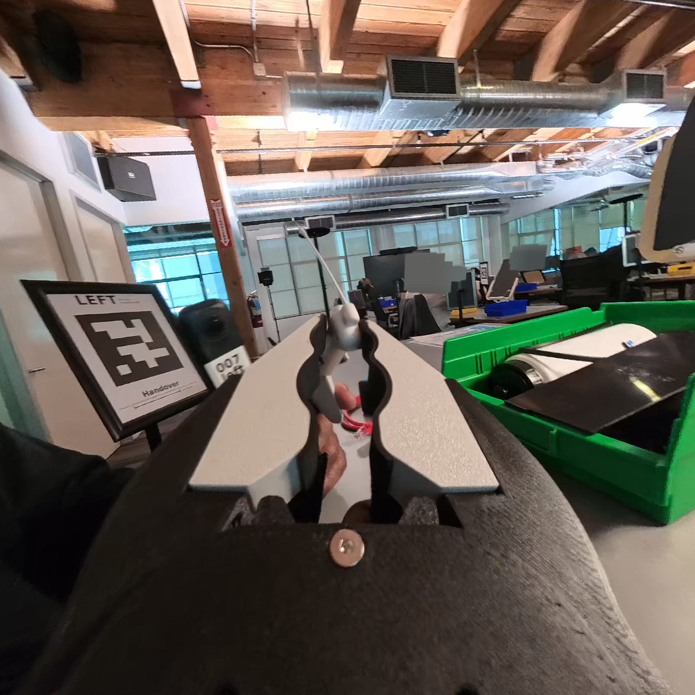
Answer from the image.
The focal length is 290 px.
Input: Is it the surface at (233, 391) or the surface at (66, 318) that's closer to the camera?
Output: surface at (233, 391)
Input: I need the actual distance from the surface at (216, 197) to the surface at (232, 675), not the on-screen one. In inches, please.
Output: 133.9
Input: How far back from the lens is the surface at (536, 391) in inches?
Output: 10.5
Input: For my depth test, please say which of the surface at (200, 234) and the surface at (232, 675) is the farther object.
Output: surface at (200, 234)
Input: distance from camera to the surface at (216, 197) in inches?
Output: 111.2
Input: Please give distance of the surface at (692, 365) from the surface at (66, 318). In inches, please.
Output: 32.2
